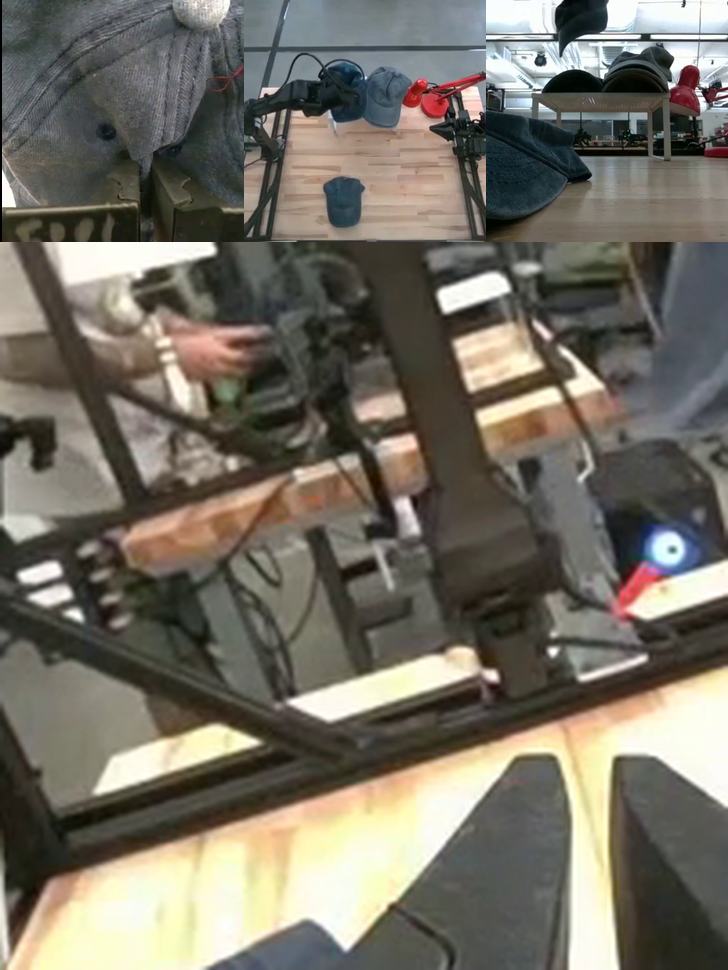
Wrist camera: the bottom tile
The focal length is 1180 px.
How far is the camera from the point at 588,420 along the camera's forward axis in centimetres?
171.7

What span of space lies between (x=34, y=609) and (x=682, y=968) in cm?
76.0

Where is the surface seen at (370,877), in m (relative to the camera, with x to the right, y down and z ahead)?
(0.006, 0.160, 0.692)

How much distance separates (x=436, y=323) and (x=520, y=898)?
2.122ft

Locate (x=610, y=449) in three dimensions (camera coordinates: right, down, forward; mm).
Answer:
(547, -343, 2551)

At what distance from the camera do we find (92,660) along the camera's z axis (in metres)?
0.80

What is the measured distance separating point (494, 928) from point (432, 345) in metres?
0.65

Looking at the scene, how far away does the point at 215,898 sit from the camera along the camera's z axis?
73.5cm

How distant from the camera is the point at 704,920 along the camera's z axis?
0.07m

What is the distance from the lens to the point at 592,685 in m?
0.79

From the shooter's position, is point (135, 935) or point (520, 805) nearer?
point (520, 805)

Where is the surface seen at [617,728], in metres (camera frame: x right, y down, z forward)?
(0.164, 0.079, 0.743)

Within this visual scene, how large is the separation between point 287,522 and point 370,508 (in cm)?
13.1

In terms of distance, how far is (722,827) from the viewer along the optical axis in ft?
0.28

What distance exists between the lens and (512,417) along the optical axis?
169.4 cm

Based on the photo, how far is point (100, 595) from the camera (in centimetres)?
191.0

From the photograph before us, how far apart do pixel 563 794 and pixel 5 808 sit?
2.564ft

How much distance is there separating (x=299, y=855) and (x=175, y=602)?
123.9cm

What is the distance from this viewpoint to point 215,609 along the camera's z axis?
76.33 inches
